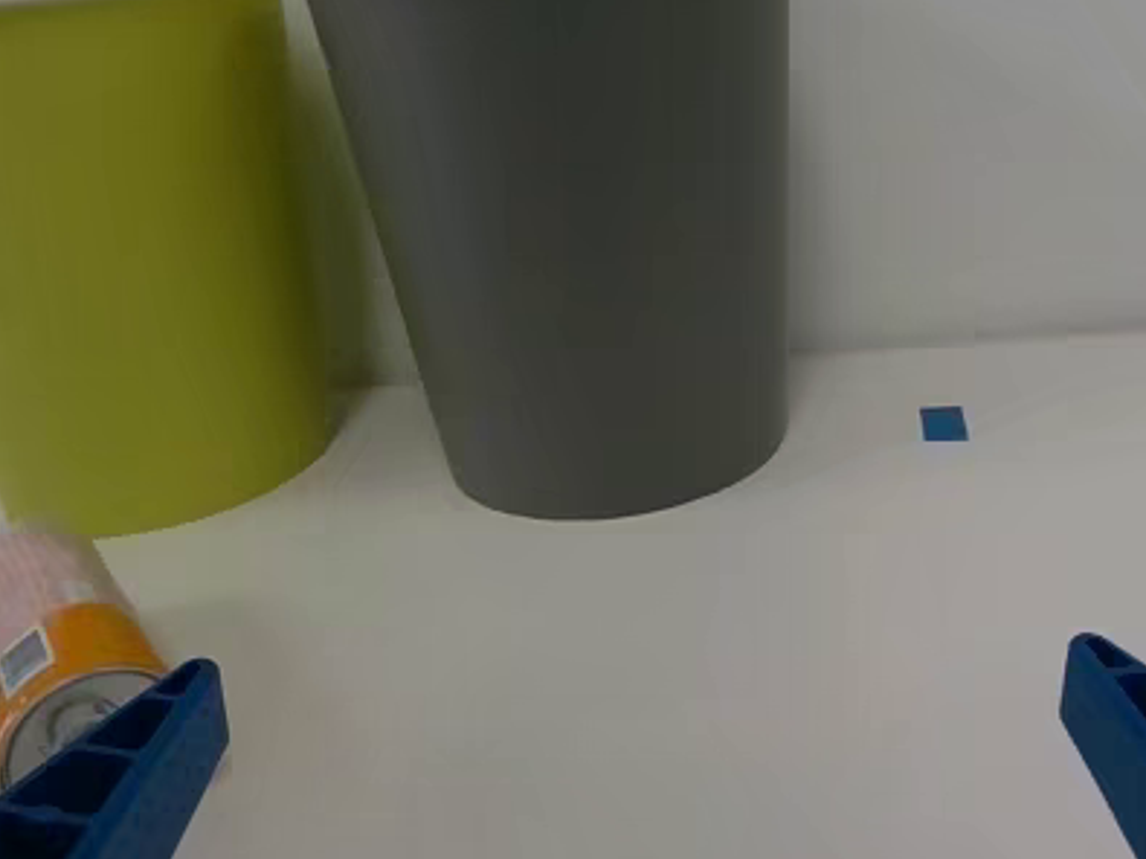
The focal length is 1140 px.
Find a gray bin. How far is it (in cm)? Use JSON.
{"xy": [578, 195], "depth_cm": 41.0}
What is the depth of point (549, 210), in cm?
41.2
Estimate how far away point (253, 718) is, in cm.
36.1
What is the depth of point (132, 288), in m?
0.469
